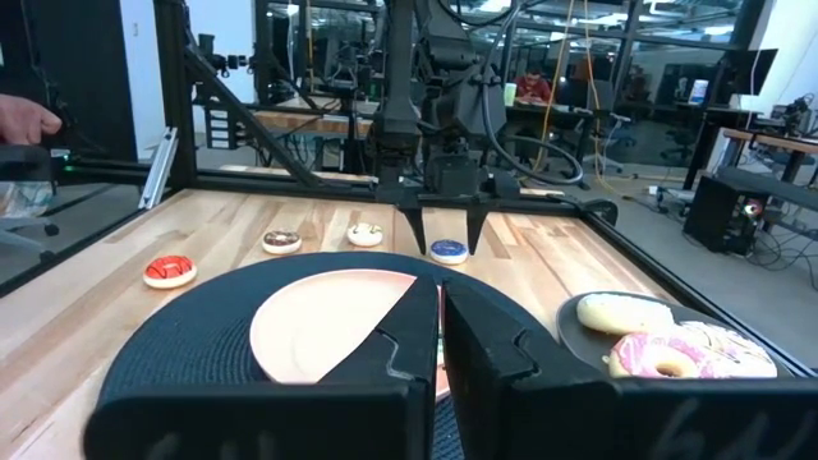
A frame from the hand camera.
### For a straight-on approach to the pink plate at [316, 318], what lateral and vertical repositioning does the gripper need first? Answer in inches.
3.9 to the left and 6.4 down

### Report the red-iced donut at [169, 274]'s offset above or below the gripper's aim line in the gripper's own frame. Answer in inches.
5.5 down

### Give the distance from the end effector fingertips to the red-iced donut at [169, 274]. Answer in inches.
16.3

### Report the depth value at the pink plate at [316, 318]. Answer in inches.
15.5

